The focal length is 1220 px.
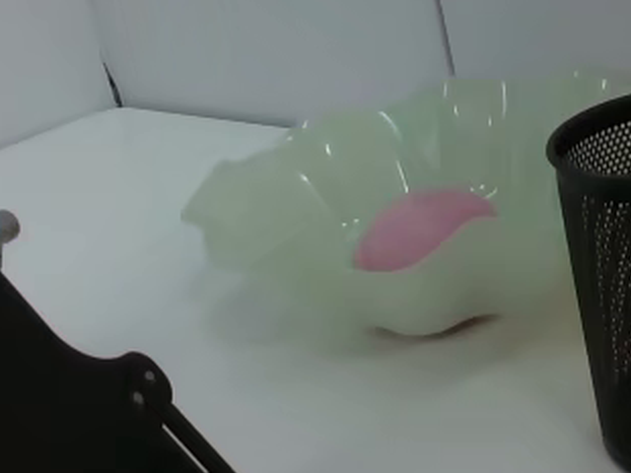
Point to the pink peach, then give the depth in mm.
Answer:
(421, 230), 505 mm

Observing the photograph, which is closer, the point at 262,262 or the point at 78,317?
the point at 262,262

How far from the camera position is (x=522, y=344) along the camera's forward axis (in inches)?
18.93

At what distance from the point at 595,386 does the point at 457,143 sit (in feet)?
0.832

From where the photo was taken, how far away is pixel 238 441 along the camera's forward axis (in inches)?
18.36

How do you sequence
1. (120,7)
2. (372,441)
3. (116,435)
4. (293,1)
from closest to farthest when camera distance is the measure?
(116,435)
(372,441)
(293,1)
(120,7)

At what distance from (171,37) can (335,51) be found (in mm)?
179

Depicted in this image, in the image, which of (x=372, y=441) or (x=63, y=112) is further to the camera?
(x=63, y=112)

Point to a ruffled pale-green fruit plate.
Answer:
(396, 199)

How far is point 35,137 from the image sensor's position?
0.976 meters

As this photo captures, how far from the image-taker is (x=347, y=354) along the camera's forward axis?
51.0 cm

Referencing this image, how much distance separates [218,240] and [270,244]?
0.096ft

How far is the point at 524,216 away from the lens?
57.8 centimetres

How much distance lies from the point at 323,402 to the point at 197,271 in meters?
0.178

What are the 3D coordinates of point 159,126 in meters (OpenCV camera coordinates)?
(-0.117, -0.082, 0.928)

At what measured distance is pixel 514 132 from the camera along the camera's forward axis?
60.7cm

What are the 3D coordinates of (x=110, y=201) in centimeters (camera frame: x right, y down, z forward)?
(-12.8, -2.2, 78.2)

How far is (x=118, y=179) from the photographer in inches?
32.32

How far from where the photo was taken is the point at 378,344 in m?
0.511
